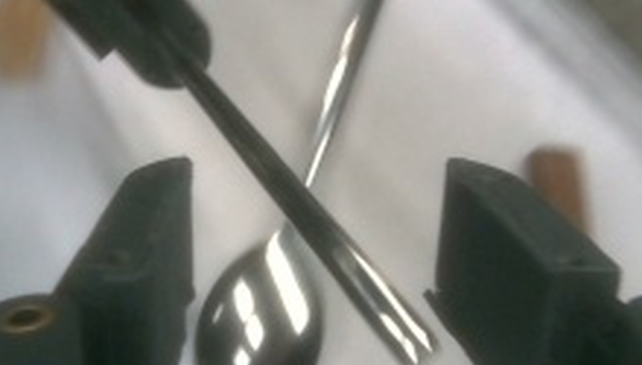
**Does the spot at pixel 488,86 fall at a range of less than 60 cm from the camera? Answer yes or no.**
Yes

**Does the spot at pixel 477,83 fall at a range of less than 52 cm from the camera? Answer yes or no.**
Yes

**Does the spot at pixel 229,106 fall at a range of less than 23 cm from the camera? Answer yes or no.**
Yes

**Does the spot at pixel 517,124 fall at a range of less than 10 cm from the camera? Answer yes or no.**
No

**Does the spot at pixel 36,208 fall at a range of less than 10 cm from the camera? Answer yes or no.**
No

